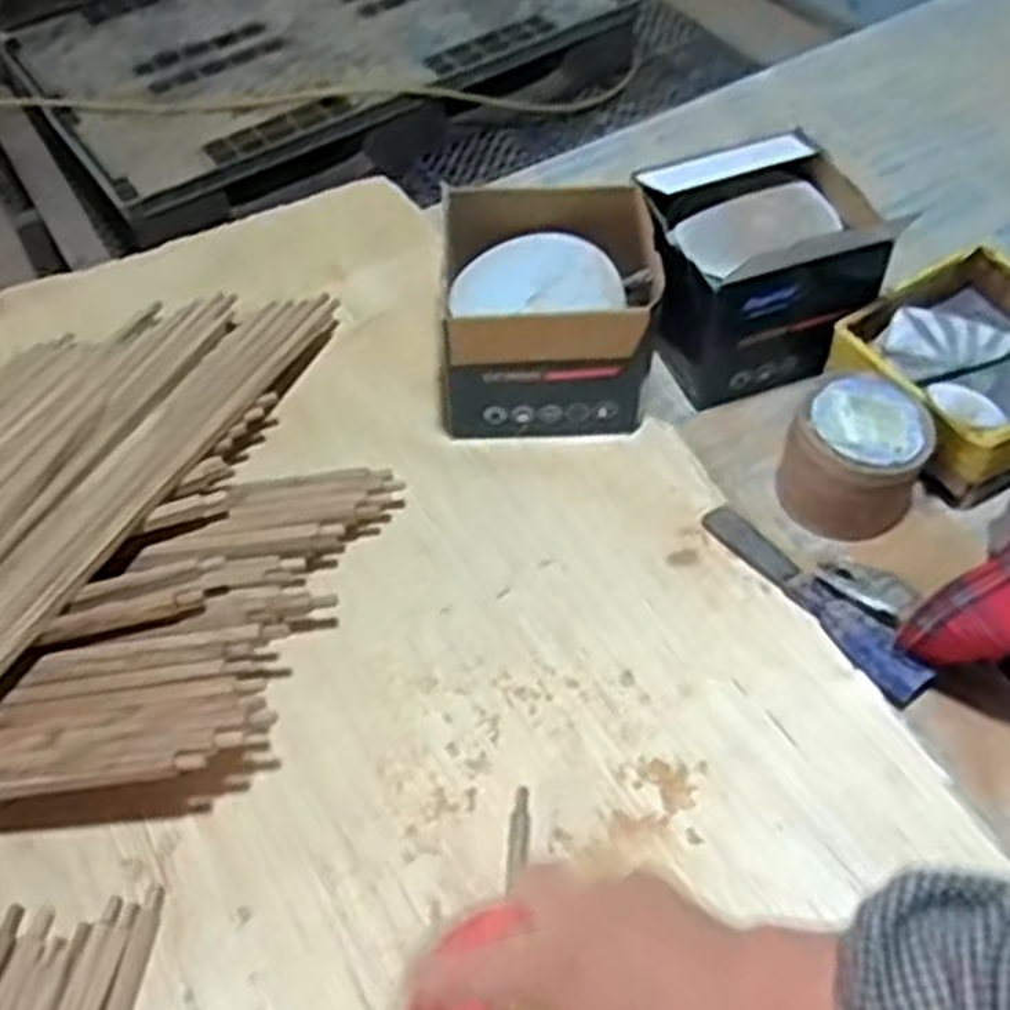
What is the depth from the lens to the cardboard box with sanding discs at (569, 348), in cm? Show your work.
Edges: (551, 187), (551, 436)
Real size across the view ≈ 17.1 cm
Apparent size = 436 - 187 = 249 px
Focal length ≈ 1080 px
Depth = focal length · real size / apparent size = 1080 · 17.1 / 249 = 74.2 cm
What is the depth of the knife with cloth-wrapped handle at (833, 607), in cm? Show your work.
Edges: (722, 506), (922, 694)
Real size across the view ≈ 16.7 cm
Apparent size = √((922 - 722)² + (694 - 506)²) = 274 px
Depth = focal length · real size / apparent size = 1080 · 16.7 / 274 = 65.8 cm
